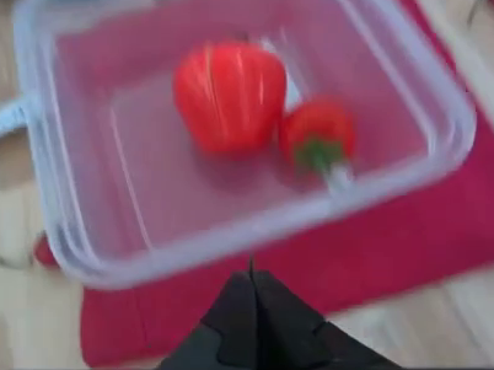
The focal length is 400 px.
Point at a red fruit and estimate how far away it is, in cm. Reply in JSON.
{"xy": [39, 257], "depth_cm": 20.6}
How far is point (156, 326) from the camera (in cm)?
18.3
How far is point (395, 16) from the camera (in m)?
0.179
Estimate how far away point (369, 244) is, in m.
0.194
